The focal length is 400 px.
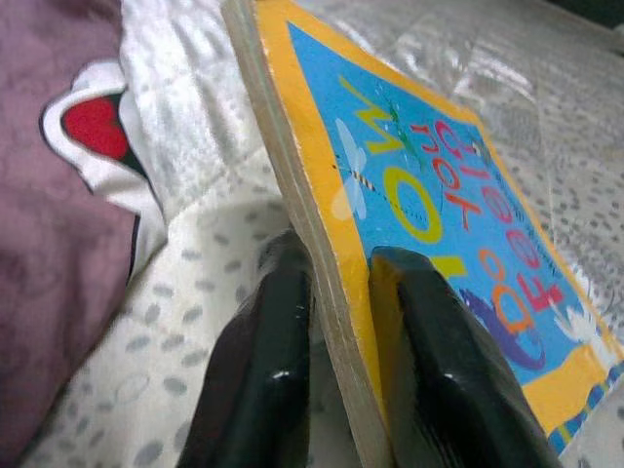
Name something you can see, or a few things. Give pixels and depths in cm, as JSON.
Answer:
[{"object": "thick book", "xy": [429, 225], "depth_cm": 14.2}]

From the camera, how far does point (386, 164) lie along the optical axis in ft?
0.469

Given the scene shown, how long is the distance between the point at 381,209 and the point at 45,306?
0.329ft

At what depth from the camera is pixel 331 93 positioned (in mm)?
136

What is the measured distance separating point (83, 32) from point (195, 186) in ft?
0.409

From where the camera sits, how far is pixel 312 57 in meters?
0.137

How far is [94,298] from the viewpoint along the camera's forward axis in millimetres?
119

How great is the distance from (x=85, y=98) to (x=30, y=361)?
12.6 cm

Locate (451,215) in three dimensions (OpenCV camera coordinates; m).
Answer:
(0.055, -0.007, 0.158)

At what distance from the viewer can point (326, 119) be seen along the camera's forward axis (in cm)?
12.6

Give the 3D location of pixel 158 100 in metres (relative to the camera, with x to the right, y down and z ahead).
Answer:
(-0.093, -0.079, 0.235)

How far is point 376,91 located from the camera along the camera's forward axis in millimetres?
166

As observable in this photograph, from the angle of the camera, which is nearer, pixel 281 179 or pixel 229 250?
pixel 281 179

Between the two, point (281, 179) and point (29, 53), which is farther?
point (29, 53)

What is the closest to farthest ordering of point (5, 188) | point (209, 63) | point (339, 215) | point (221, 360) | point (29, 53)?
point (221, 360)
point (339, 215)
point (5, 188)
point (29, 53)
point (209, 63)

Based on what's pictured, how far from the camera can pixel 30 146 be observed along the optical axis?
148 millimetres

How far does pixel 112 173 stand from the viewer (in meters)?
0.156

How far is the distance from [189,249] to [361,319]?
9.1cm
